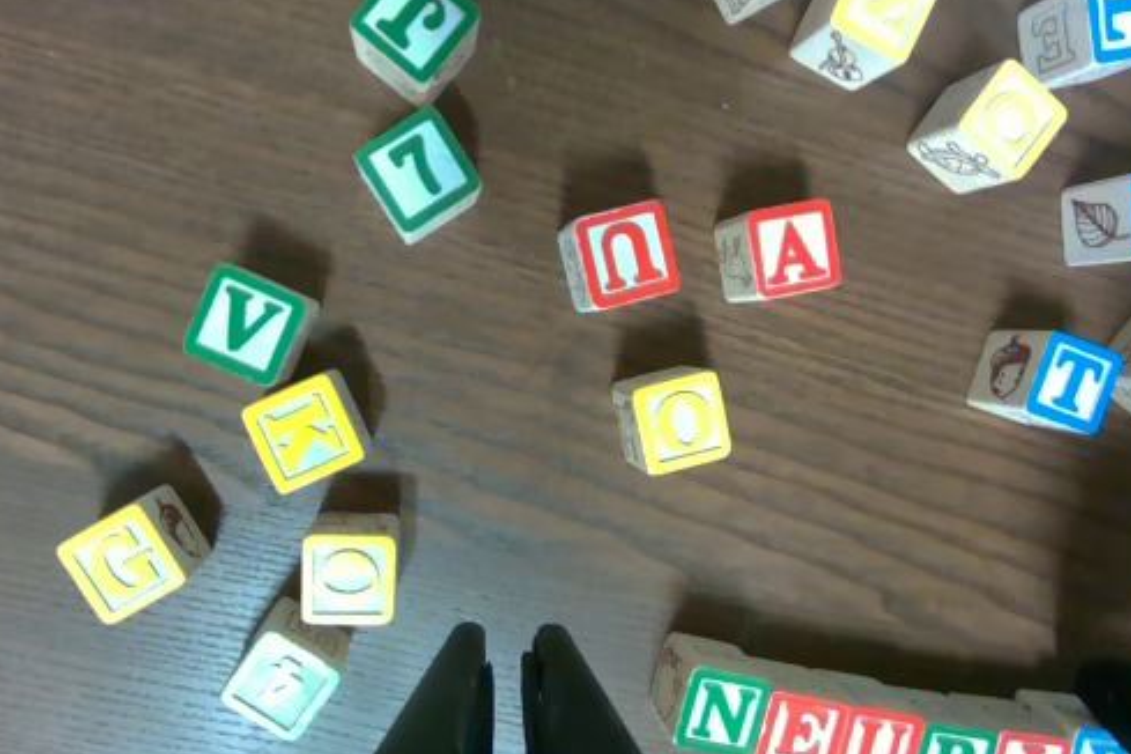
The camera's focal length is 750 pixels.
Is this statement false or true: the green cube located at 253,320 is not to the left of the yellow-topped end cube located at 669,401?
(A) true (B) false
(B)
Hit the yellow cube located at 304,424 sideways toward the farthest side edge of the frame. Which way is that, left or right?
(A) right (B) left
(A)
Which one, the yellow cube located at 304,424 or the yellow-topped end cube located at 669,401, is not the rightmost of the two?
(A) the yellow cube (B) the yellow-topped end cube
(A)
In pixel coordinates where y counts downward from the top row, which of the green-topped cube located at 417,19 or the green cube located at 253,320 has the larger y value?
(A) the green-topped cube (B) the green cube
(B)
